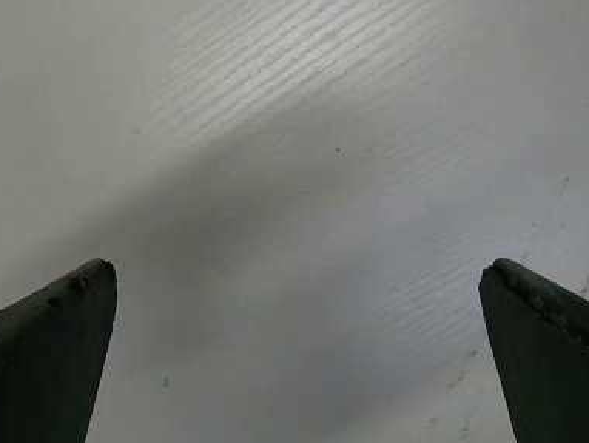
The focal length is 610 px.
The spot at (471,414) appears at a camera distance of 272 mm.
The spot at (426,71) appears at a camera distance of 242 mm.
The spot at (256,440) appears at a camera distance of 275 mm.
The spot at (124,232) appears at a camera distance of 256 mm.
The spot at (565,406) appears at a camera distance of 102 mm.
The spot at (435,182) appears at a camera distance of 251 mm.
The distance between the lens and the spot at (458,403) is 271 mm.
